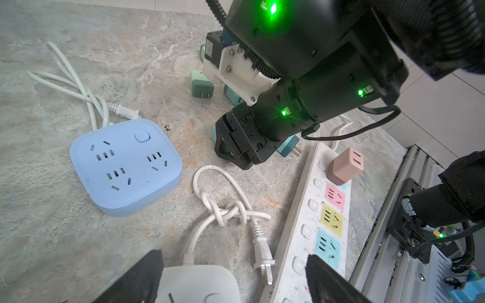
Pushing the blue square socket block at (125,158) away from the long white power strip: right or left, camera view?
left
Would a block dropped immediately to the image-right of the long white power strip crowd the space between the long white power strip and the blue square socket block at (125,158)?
no
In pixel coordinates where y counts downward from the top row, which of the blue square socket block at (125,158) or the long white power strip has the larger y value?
the long white power strip
